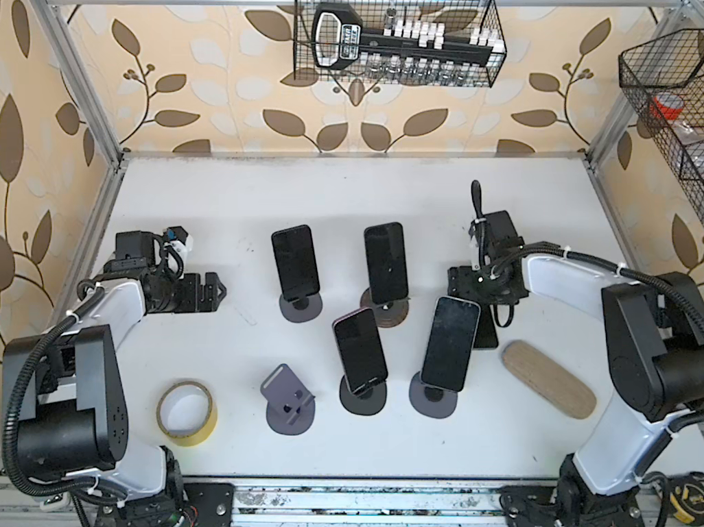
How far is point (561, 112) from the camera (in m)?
1.160
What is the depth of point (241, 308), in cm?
97.1
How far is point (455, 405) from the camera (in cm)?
85.8
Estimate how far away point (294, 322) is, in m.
0.954
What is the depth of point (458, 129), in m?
1.207
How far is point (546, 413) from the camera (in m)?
0.850
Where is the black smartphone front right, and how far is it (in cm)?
(452, 334), 80.9 cm
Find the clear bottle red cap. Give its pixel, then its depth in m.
(702, 148), 0.713 m
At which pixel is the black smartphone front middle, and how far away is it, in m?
(360, 345), 0.768 m
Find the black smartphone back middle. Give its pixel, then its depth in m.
(384, 242), 0.882 m
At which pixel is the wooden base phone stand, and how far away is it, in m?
(387, 314), 0.964 m
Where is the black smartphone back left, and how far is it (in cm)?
(296, 246), 87.5 cm
